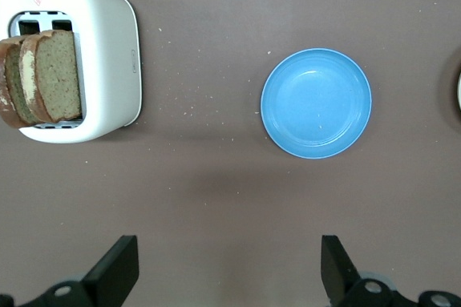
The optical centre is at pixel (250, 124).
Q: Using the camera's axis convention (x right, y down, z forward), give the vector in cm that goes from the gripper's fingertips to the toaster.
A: (-25.5, -21.5, 21.7)
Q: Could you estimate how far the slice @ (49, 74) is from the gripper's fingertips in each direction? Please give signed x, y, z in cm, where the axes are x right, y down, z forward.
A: (-21.8, -11.8, 18.4)
